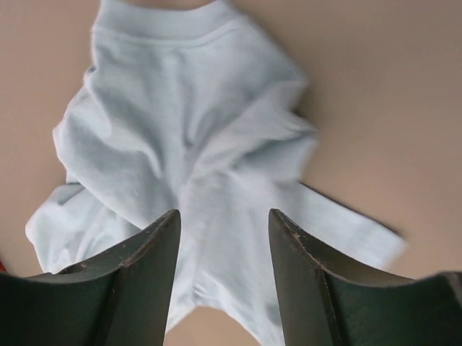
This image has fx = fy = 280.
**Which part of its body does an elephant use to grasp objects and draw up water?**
An elephant uses its trunk for both of these tasks.

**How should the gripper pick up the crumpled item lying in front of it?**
It should pinch a raised fold between its fingers and lift gently.

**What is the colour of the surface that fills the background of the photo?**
Brownish tan.

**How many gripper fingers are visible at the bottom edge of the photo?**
Two fingers.

**tool tip to the cloth seen at column 216, row 166, distance please**
~105 mm

